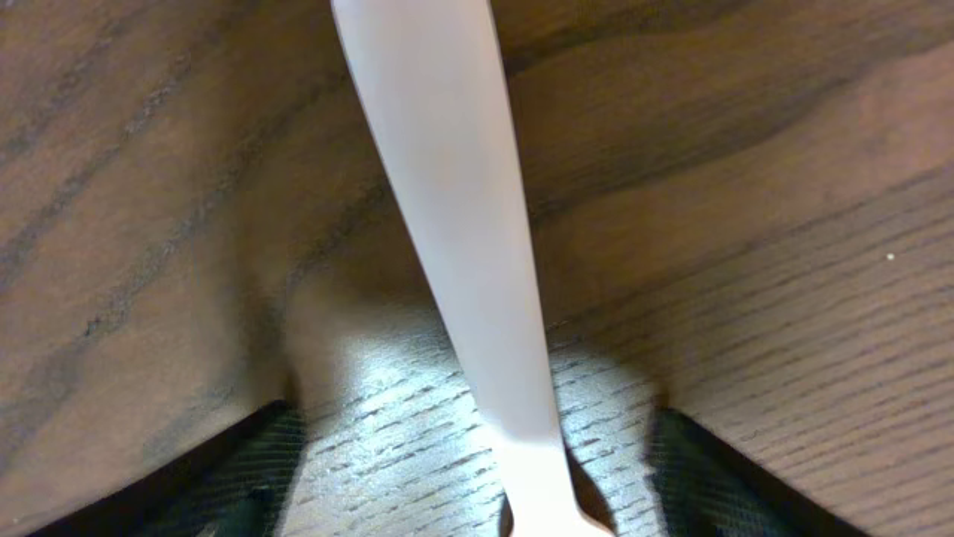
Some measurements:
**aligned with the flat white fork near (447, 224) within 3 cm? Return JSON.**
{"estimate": false}

